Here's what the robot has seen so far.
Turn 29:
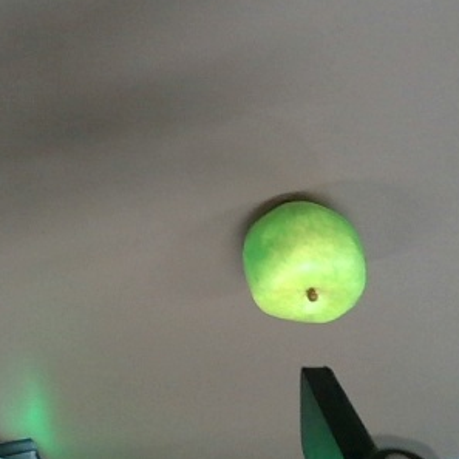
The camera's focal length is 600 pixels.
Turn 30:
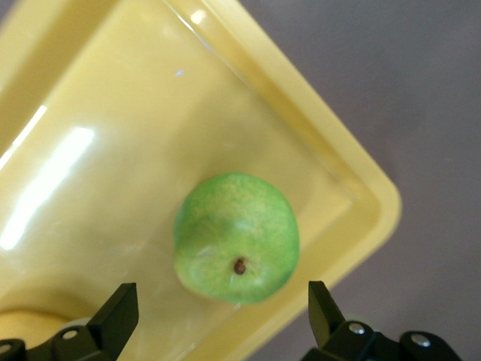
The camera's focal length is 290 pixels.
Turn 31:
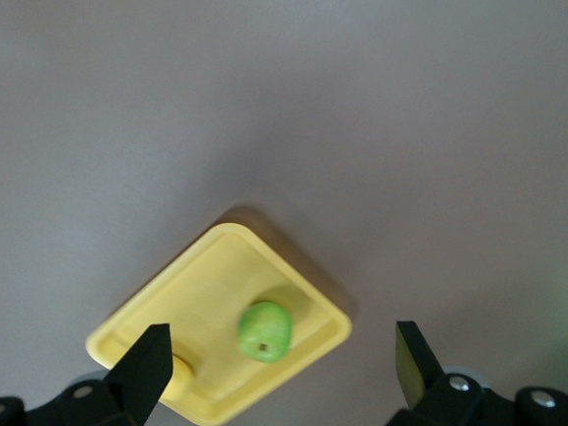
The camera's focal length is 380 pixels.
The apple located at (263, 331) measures 7.6 cm across.
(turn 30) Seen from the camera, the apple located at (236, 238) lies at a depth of 15.8 cm.
